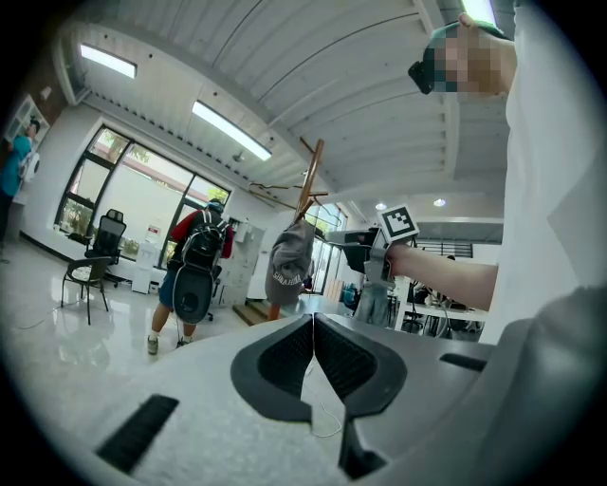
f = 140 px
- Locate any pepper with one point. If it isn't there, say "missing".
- missing
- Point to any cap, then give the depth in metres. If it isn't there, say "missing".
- (287, 266), 0.48 m
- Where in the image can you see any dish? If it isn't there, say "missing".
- missing
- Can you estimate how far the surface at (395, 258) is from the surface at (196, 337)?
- about 2.26 m
